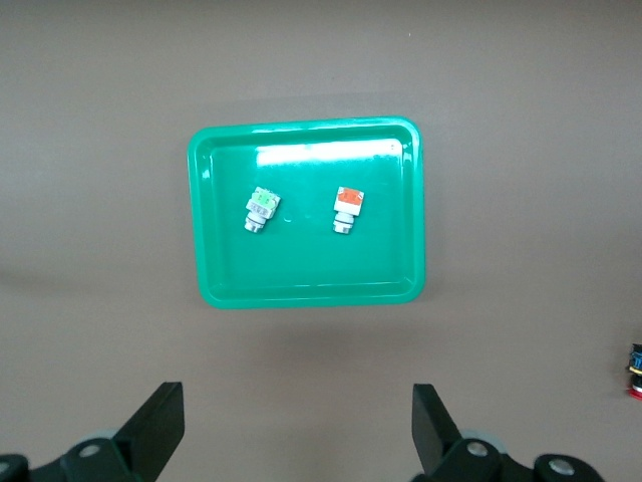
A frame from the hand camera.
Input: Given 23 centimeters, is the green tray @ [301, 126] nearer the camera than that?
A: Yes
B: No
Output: B
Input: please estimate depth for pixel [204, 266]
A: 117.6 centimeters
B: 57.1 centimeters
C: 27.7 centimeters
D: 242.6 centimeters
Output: B
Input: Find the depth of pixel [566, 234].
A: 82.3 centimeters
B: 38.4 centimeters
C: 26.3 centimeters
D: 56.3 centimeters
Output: D
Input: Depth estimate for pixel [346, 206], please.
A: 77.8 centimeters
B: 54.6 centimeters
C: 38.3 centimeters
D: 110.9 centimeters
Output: B
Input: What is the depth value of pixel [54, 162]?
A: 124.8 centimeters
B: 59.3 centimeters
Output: B
